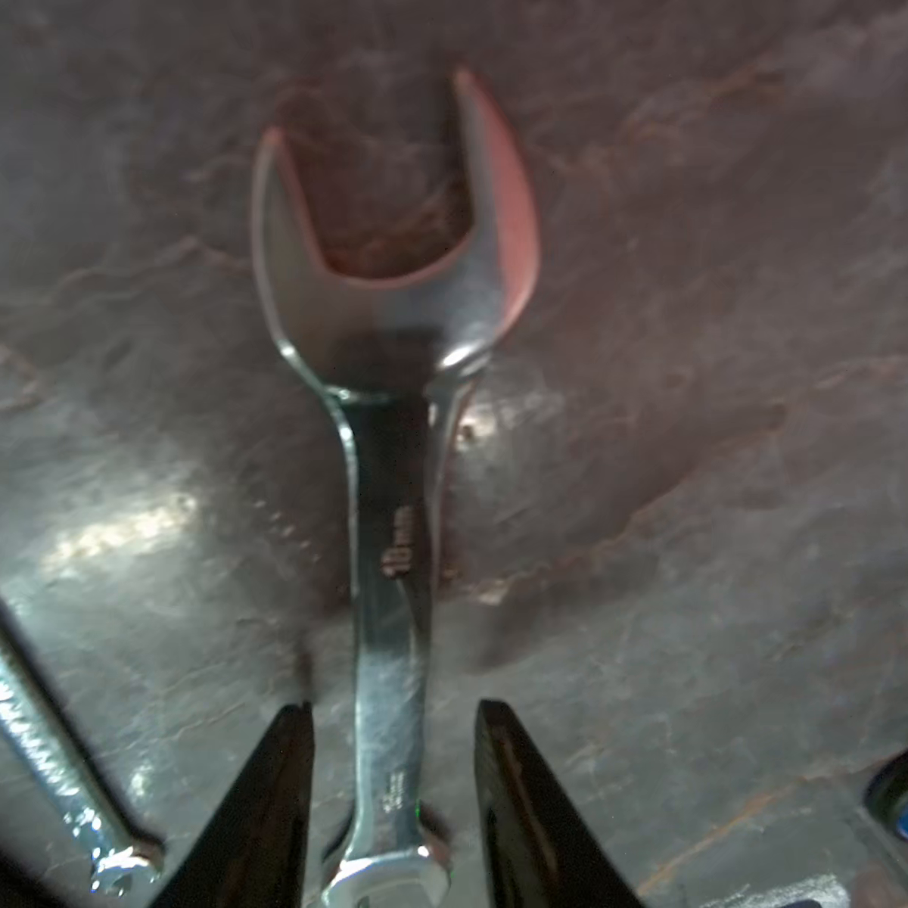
camera view, up or down, to get the fingers pointed at the polished steel open-ended wrench at (x=390, y=551)
A) up
B) down
Answer:
A
How far forward, along the gripper's axis, is the polished steel open-ended wrench at (x=390, y=551) from the tips of the jaws? [centimeters]
Answer:
0.6 cm
